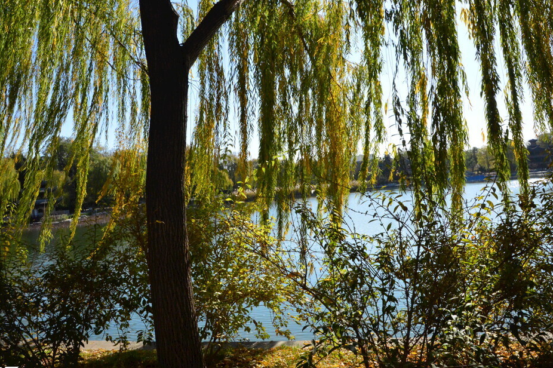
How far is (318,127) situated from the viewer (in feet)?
11.0

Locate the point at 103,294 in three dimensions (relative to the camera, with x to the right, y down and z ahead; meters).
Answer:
(-1.14, 0.72, 3.09)

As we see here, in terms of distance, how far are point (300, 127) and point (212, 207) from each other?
2.83 feet

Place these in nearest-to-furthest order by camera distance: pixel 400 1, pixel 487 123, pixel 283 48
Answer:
pixel 487 123 → pixel 400 1 → pixel 283 48

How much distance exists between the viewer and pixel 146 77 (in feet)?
12.6

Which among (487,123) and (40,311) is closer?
(487,123)

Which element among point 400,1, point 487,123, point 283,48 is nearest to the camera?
point 487,123

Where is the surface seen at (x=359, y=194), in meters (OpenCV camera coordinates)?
(0.59, 0.07, 3.35)

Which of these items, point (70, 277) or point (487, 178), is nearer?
point (487, 178)

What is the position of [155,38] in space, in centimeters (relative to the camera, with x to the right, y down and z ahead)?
(-71, -85, 277)

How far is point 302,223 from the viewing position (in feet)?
9.56

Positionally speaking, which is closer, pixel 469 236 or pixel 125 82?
pixel 469 236

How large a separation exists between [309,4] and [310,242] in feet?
6.11

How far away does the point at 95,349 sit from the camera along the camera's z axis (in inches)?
164

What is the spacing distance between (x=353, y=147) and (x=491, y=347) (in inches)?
70.1

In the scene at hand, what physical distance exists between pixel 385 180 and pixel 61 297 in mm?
2484

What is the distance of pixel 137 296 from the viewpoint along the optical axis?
10.6 ft

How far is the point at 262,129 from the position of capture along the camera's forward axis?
10.3 feet

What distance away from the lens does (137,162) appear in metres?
3.78

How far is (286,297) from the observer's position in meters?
3.03

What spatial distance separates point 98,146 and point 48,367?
198cm

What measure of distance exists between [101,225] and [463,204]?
104 inches

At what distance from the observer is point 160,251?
8.44 feet
